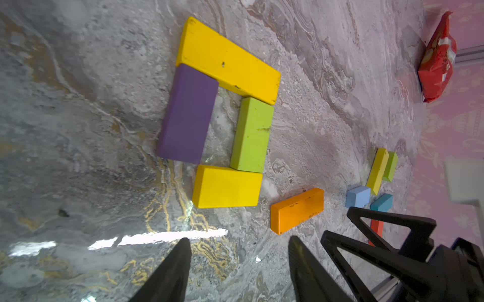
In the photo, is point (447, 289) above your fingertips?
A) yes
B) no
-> B) no
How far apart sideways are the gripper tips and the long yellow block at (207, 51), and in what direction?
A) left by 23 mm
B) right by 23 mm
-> A) left by 23 mm
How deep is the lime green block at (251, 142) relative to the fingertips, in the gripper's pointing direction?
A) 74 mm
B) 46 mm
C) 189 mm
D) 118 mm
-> A) 74 mm
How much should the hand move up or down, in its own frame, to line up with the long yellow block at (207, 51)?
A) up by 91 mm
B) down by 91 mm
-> A) up by 91 mm
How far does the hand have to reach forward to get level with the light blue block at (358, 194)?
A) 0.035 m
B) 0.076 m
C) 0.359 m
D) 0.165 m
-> D) 0.165 m
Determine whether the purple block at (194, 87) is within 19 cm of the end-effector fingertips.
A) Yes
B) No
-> A) Yes
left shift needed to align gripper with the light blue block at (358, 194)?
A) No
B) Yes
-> A) No
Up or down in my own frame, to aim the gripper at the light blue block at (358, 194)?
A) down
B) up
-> A) down
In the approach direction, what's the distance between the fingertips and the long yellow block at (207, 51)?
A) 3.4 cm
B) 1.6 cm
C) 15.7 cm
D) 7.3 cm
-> D) 7.3 cm
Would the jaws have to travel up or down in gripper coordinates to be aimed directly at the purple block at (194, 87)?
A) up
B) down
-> A) up
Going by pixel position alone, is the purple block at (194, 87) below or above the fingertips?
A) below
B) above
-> B) above
